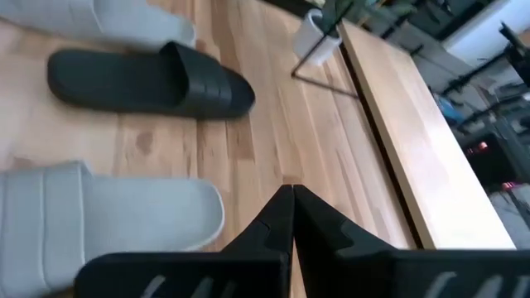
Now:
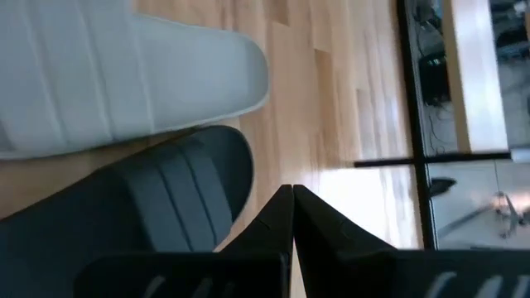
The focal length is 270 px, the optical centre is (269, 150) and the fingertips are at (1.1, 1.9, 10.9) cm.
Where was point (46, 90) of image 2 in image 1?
out of view
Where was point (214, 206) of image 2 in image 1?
out of view
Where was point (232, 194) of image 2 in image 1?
out of view
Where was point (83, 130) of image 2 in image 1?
[19, 283]
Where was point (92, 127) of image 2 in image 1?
[28, 280]
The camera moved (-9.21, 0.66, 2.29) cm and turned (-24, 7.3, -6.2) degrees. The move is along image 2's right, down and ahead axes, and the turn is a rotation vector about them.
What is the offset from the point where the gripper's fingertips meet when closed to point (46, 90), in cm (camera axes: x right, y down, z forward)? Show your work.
Match in image 1: out of view, so can't triangulate
Depth by eye ≈ 14.4 cm
Right of the camera ≈ -12.1 cm
Down from the camera ≈ -3.2 cm
Offset = (right, down, depth) - fingertips = (-12.1, -3.2, 14.4) - (1.1, 1.9, 10.9) = (-13.2, -5.1, 3.5) cm
If I closed now, would that point be between the fingertips? no
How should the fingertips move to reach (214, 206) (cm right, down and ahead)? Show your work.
Match in image 1: out of view, so can't triangulate
Depth by eye ≈ 20.4 cm
Right of the camera = (x - centre x) · depth / focal length = (214 - 269) · 20.4 / 270 = -4.2 cm
Down from the camera = (y - centre y) · depth / focal length = (206 - 150) · 20.4 / 270 = 4.2 cm
Offset = (right, down, depth) - fingertips = (-4.2, 4.2, 20.4) - (1.1, 1.9, 10.9) = (-5.3, 2.3, 9.5) cm
If I closed now, would that point be between the fingertips? no
